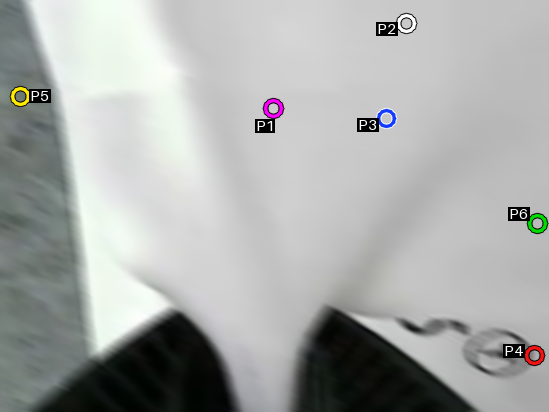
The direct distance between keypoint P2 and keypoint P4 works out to sixty-seven millimetres.
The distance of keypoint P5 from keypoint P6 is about one hundred millimetres.
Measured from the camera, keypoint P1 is one hundred forty-nine millimetres away.
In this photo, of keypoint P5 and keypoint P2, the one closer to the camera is keypoint P2.
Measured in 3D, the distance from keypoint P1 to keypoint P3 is nineteen millimetres.
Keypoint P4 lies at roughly one hundred sixty-eight millimetres from the camera.
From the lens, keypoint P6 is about one hundred sixty millimetres away.
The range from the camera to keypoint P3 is one hundred fifty-one millimetres.
